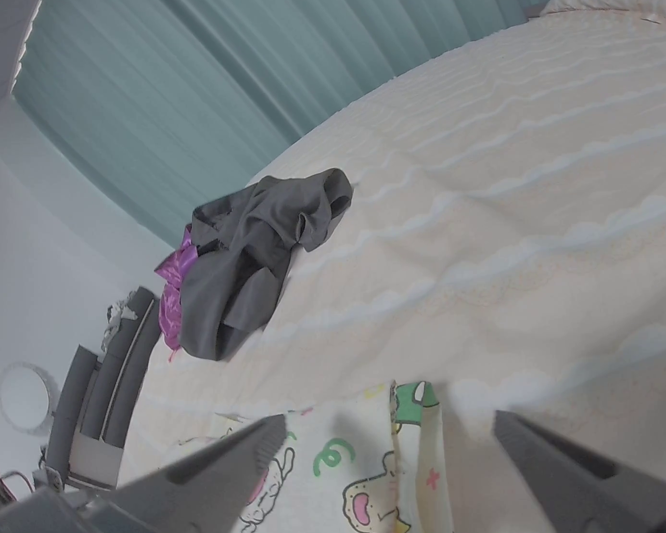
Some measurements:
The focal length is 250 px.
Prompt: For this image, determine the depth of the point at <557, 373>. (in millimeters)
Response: It's roughly 74 mm from the lens.

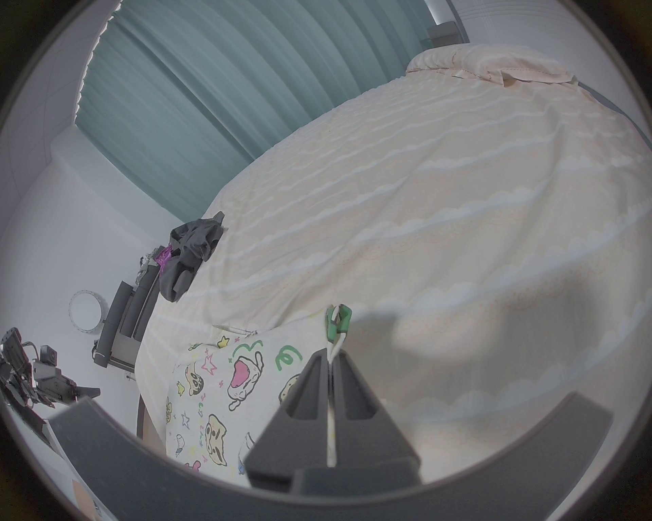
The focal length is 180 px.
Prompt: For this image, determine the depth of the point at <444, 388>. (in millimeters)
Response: It's roughly 80 mm from the lens.

